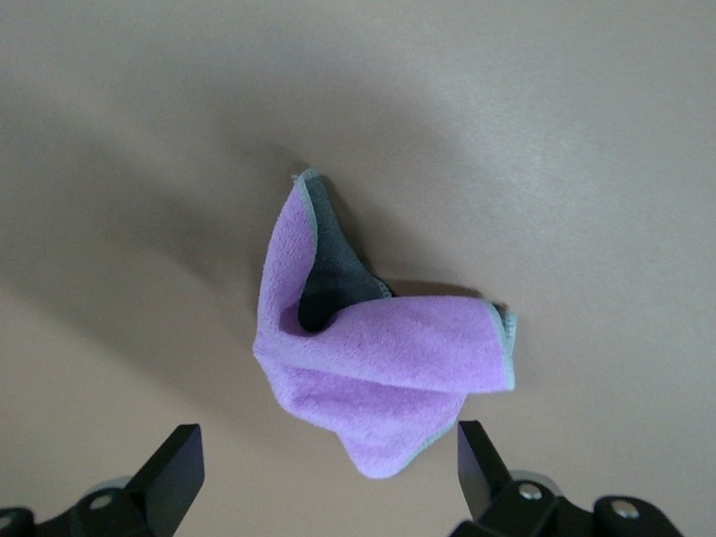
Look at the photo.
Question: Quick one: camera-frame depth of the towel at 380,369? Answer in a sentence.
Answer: I'd estimate 21.8 cm.

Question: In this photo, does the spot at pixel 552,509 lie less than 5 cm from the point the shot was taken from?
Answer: No.

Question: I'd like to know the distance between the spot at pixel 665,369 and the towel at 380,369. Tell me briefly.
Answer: About 17.9 cm, straight-line.

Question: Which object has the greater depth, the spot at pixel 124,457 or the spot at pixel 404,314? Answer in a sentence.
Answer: The spot at pixel 124,457 is more distant.

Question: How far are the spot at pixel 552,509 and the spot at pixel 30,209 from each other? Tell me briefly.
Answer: Best guess: 32.3 cm.

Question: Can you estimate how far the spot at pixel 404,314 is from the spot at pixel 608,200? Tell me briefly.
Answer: ~12.7 cm

